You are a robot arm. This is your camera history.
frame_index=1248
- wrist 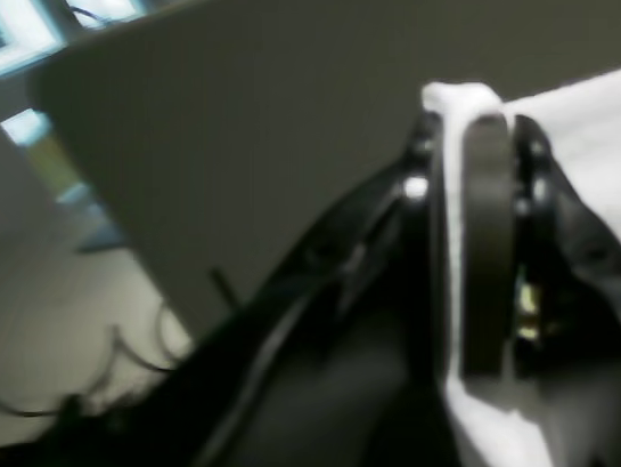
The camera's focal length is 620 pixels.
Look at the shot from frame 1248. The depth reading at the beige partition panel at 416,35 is 56.5 centimetres.
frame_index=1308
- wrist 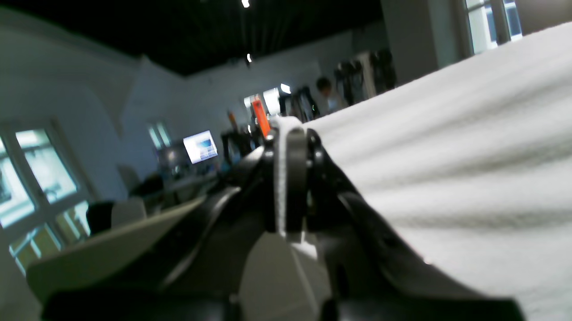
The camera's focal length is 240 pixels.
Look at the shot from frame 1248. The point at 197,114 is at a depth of 69.7 centimetres.
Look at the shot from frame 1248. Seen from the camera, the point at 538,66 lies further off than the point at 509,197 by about 45.2 centimetres.
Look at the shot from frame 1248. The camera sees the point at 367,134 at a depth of 64.0 centimetres.
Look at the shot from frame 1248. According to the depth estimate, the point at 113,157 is 76.6 centimetres from the camera.
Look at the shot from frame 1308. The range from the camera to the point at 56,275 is 51.1 centimetres.
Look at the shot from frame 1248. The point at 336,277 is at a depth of 8.2 centimetres.
